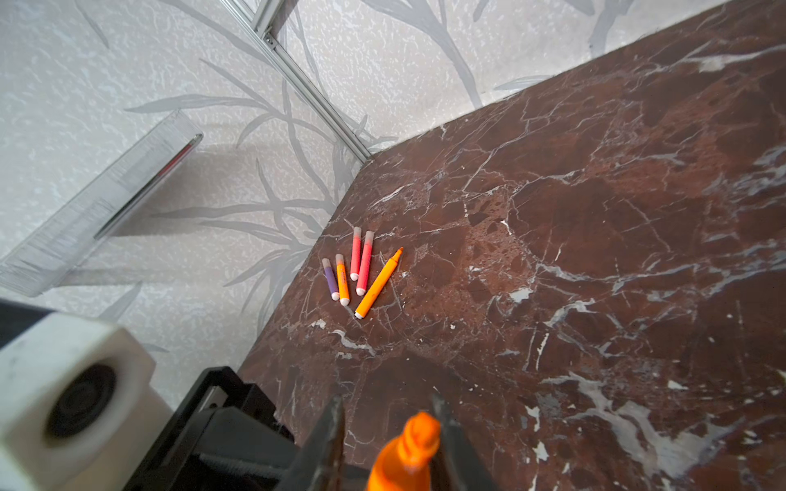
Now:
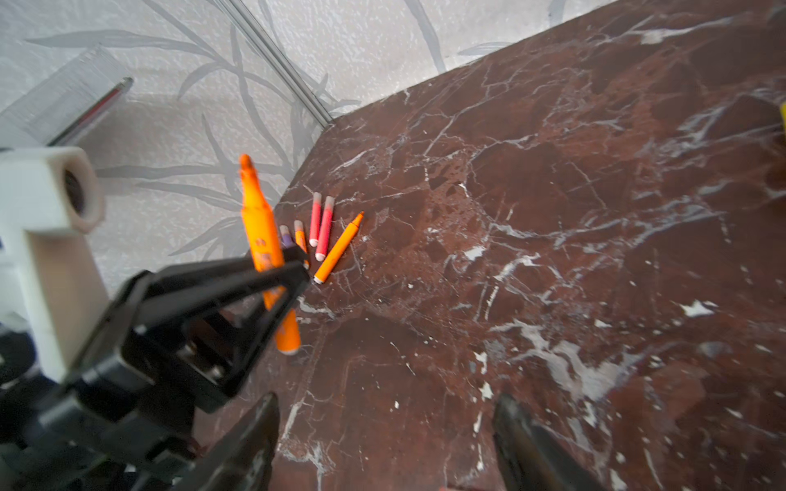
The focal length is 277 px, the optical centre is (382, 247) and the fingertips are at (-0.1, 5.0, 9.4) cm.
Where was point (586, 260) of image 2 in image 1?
[652, 309]
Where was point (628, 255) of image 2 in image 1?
[703, 306]
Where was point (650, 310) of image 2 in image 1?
[737, 374]
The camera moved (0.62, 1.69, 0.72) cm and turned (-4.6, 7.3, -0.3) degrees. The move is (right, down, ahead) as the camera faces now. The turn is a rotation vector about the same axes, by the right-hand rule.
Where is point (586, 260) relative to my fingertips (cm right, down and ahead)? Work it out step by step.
Match in image 1: (652, 309)
Lens distortion: small, but non-square pixels can throw off triangulation
Depth by eye ≈ 22.4 cm
Right of the camera = (x - centre x) · depth / focal length = (586 - 382) · 22.4 / 277 = 16.5 cm
Down from the camera = (y - centre y) · depth / focal length = (260 - 247) · 22.4 / 277 = 1.1 cm
From the fingertips = (right, down, depth) - fingertips = (16.5, 1.1, 22.4) - (-0.1, 5.0, 9.4) = (16.6, -3.9, 13.0) cm
Is that point where the fingertips would close? no
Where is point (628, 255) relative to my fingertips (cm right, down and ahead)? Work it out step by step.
Match in image 1: (703, 306)
Lens distortion: small, but non-square pixels can throw off triangulation
Depth by eye ≈ 20.9 cm
Right of the camera = (x - centre x) · depth / focal length = (628 - 382) · 20.9 / 277 = 18.6 cm
Down from the camera = (y - centre y) · depth / focal length = (255 - 247) · 20.9 / 277 = 0.6 cm
From the fingertips = (right, down, depth) - fingertips = (18.6, 0.6, 20.9) - (-0.1, 5.0, 9.4) = (18.7, -4.4, 11.5) cm
Is that point where the fingertips would close? no
